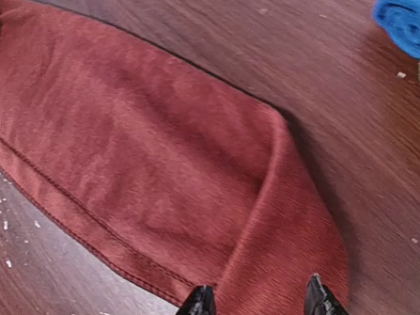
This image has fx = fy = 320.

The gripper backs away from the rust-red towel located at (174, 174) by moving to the right.
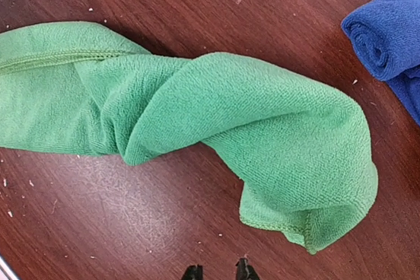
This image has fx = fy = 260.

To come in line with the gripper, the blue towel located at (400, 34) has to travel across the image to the left.
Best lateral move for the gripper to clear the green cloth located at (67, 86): right.
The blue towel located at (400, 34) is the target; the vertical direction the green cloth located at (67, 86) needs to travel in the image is up.
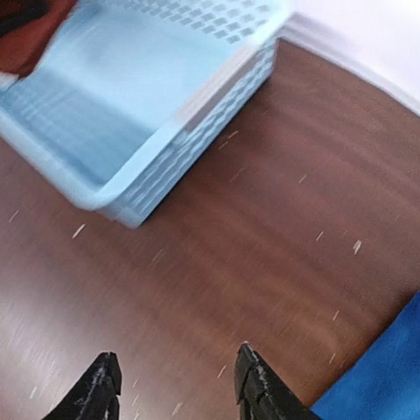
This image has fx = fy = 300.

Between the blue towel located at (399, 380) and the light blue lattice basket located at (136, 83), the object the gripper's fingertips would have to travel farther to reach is the light blue lattice basket.
